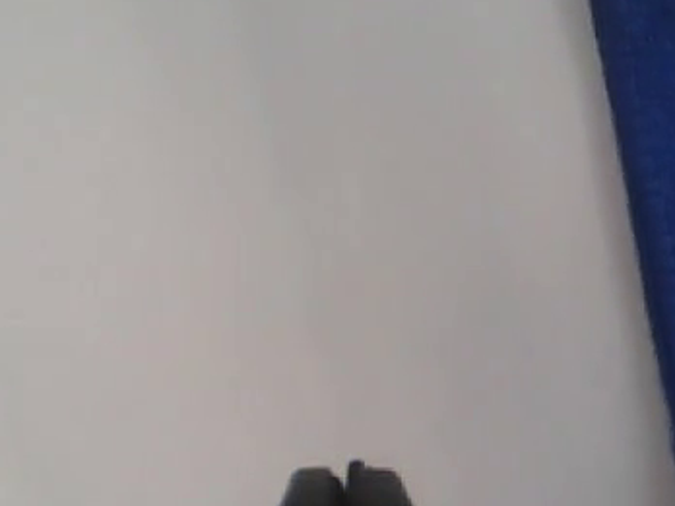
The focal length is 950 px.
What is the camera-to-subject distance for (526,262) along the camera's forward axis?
220 mm

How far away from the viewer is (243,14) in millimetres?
203

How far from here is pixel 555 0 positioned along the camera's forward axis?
0.747 feet

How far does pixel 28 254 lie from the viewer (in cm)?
18.5

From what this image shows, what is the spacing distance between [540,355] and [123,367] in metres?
0.094

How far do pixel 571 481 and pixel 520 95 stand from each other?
0.295ft

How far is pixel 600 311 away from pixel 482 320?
3.1 centimetres

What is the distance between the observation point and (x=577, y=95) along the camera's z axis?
8.99 inches

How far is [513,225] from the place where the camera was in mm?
220

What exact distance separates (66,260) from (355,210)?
0.062 metres

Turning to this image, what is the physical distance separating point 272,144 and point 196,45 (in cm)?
2.5

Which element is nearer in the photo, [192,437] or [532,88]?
[192,437]

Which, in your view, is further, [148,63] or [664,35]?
[664,35]

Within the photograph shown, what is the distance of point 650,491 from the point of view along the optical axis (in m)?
0.226

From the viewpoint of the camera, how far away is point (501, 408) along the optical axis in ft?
0.705

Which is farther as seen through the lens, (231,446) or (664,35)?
(664,35)

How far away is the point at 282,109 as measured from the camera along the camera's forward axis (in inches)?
8.05

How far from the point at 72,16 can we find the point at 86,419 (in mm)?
80

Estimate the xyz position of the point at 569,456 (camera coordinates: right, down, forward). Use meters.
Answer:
(0.053, 0.047, 0.220)

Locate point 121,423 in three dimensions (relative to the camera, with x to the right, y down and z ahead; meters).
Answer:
(-0.043, 0.034, 0.188)

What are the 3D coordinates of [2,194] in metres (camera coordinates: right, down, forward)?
(-0.065, -0.011, 0.185)
